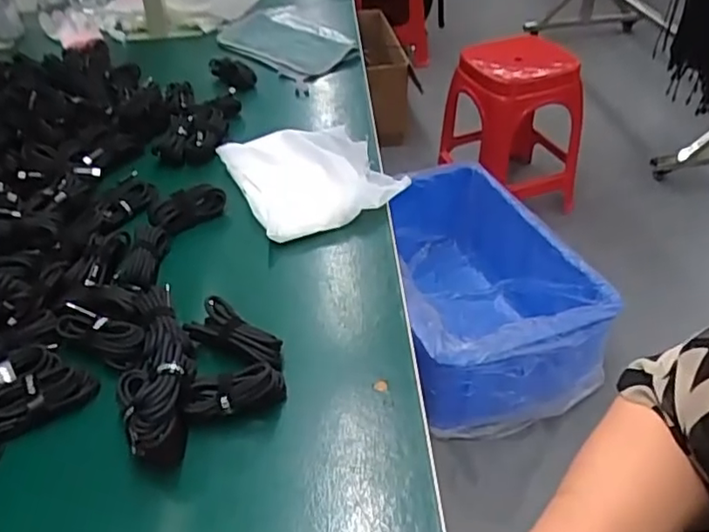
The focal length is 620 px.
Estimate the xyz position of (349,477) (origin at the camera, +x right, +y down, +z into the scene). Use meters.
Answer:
(-0.004, 0.140, 0.409)

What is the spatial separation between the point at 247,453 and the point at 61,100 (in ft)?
1.624

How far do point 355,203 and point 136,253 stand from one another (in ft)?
0.706

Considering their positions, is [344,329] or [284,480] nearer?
[284,480]

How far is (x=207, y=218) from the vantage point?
63.5 cm

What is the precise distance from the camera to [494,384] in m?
1.175

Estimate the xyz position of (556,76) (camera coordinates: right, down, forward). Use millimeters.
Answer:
(553, -520, 1720)

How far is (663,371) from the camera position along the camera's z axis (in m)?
0.382

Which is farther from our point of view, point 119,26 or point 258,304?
point 119,26

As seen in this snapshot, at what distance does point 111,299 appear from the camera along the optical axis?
1.660ft

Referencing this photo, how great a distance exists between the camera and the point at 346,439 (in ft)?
1.406

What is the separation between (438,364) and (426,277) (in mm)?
544

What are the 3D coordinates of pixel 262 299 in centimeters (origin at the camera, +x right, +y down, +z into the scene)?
(-8.1, 3.0, 54.1)

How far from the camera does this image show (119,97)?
2.757 feet

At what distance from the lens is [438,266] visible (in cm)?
171.5

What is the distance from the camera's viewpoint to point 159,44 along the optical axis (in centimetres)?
110.6

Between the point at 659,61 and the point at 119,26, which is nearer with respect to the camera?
the point at 119,26

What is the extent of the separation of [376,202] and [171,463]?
0.314m

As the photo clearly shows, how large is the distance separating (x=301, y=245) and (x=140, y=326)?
0.173 meters

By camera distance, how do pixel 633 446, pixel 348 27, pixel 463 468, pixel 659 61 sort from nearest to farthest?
pixel 633 446, pixel 348 27, pixel 463 468, pixel 659 61

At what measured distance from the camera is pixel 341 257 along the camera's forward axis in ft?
1.906

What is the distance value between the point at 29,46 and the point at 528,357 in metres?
1.083

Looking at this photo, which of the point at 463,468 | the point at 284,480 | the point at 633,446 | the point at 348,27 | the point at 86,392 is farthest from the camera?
the point at 463,468
